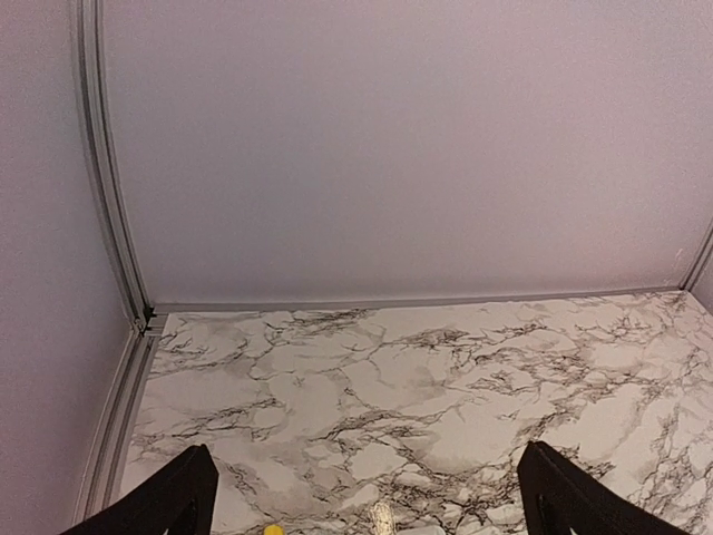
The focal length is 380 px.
### Is the spot at (651, 441) less than 0.2 m out from the lens?
nope

### Which is the far one, the spot at (409, 64) or the spot at (432, 266)?
The spot at (432, 266) is the farther one.

### The spot at (632, 465) or the spot at (587, 154): which one is farther away from the camera?
That would be the spot at (587, 154).

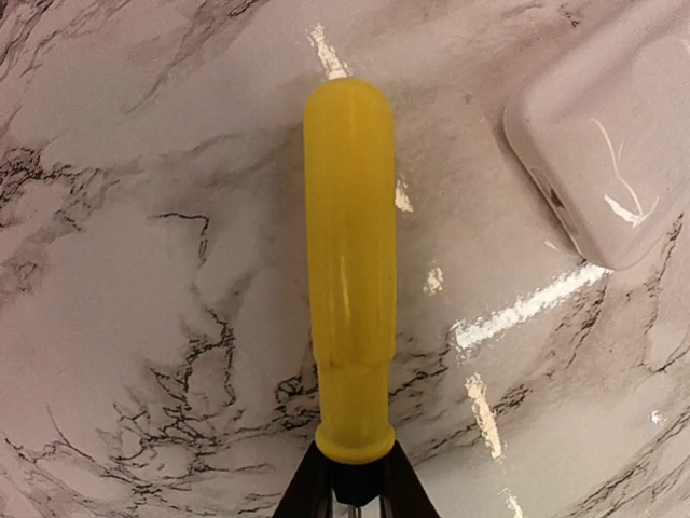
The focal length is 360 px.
### Is the spot at (340, 261) less than 0.05 m out from the lens?
nope

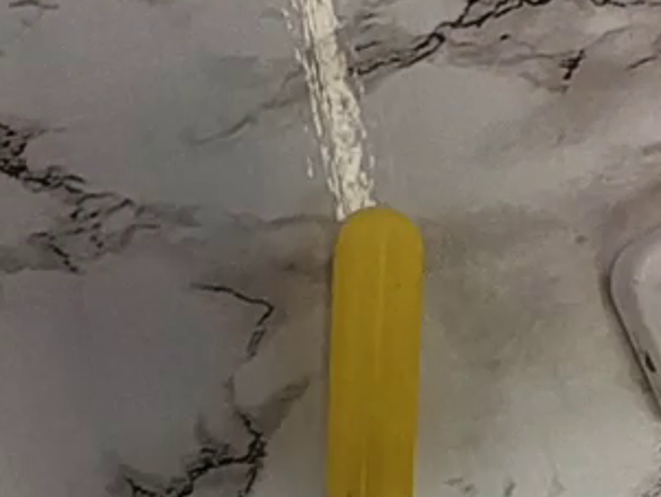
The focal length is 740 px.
### Is the spot at (69, 49) less than 0.3 m out from the lens?
yep

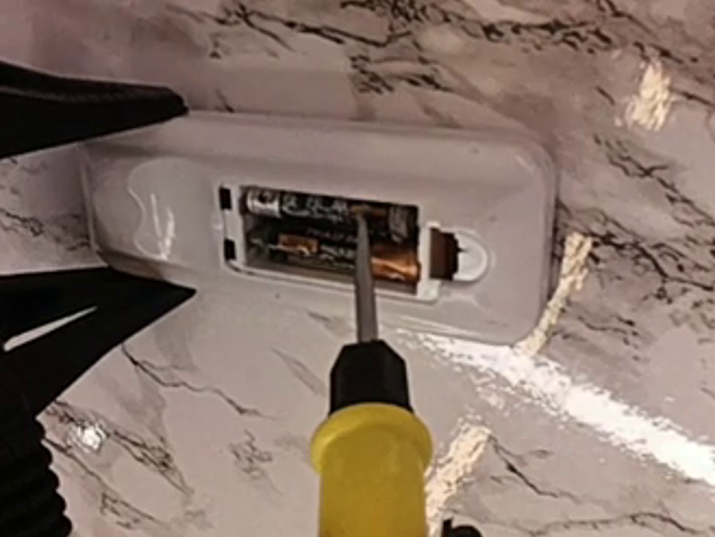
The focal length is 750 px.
### Is the spot at (527, 61) less than 0.07 m out from the lens?
nope

